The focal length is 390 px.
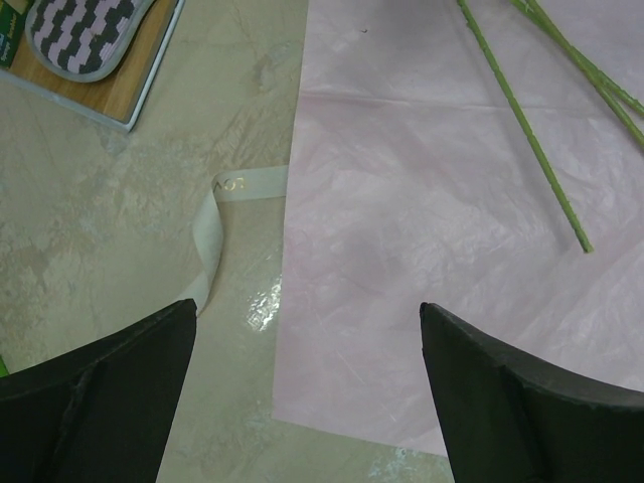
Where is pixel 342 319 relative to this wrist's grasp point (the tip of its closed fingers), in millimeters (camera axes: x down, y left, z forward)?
(35, -19, 164)

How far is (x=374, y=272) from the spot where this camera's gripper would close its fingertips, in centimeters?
16.6

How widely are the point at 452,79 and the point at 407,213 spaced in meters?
0.108

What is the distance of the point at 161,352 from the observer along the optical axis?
0.379 ft

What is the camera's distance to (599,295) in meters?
0.286

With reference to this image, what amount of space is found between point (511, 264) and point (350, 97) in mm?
179

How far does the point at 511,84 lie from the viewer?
0.958 feet

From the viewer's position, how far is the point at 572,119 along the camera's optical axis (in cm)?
28.7

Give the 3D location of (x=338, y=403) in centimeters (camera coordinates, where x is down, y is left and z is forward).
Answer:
(12.7, -0.8, 31.4)

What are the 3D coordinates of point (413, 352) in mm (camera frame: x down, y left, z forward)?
(84, -66, 305)

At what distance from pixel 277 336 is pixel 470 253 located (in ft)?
0.546

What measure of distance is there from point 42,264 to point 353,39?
33.3 centimetres

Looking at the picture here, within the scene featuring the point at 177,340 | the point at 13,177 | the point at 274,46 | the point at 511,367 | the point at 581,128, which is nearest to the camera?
the point at 511,367

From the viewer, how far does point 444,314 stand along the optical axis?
125 mm

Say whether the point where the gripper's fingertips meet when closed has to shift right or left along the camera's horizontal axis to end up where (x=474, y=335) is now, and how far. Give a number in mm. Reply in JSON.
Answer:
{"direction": "right", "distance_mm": 48}

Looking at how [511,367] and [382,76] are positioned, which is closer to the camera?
[511,367]

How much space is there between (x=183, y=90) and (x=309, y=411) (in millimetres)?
287

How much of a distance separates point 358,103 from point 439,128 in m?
0.065

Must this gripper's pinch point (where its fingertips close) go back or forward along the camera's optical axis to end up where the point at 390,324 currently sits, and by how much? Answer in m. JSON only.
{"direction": "forward", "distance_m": 0.159}

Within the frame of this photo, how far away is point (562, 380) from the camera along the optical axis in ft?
0.248

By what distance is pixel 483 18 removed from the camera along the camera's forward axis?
29.4cm

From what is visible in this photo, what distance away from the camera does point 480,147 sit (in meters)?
0.296

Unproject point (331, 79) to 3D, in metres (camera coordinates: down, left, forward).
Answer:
(-0.131, -0.002, 0.311)

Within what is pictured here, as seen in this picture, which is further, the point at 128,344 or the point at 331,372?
the point at 331,372

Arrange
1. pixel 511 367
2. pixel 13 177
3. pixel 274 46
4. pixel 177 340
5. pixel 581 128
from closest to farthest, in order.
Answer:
pixel 511 367 → pixel 177 340 → pixel 581 128 → pixel 274 46 → pixel 13 177

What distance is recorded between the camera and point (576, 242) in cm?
28.8

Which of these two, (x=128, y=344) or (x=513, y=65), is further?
(x=513, y=65)
